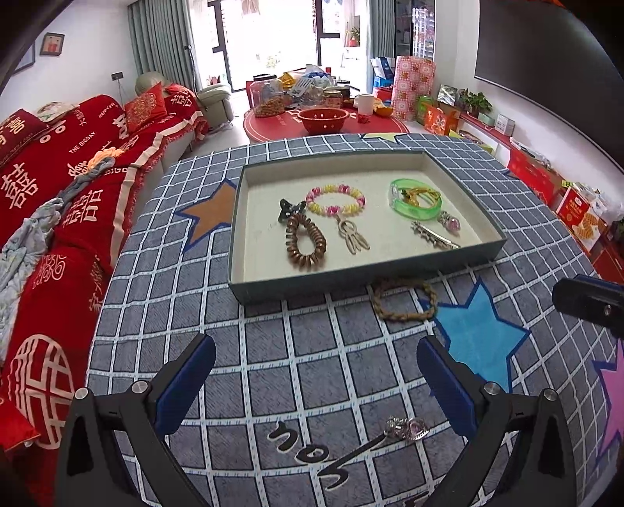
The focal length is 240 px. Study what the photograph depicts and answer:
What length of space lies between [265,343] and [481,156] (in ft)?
1.92

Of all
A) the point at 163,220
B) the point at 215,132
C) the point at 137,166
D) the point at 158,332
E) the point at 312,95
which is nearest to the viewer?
the point at 158,332

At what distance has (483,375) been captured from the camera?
0.502ft

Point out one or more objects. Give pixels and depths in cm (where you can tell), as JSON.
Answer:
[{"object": "round red floor mat", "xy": [276, 127], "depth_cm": 84.6}, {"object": "bright glass door", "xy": [269, 35]}]

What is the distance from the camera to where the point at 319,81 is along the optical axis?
102.3cm

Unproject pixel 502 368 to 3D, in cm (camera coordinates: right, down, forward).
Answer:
(16.9, 9.1, 15.3)

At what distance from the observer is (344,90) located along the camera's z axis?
102.9 centimetres

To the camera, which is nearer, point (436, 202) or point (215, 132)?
point (436, 202)

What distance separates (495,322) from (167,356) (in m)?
0.31

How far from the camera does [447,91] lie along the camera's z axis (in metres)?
1.77

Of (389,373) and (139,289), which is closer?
(389,373)

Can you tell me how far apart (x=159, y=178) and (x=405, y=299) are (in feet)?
4.67

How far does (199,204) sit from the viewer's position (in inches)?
12.61

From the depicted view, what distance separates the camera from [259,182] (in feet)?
1.09

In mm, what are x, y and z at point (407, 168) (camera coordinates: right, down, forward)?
(151, -161, 348)

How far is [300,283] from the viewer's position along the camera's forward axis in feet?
0.64

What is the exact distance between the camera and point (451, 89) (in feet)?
5.70

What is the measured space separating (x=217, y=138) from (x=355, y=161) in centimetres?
225.0
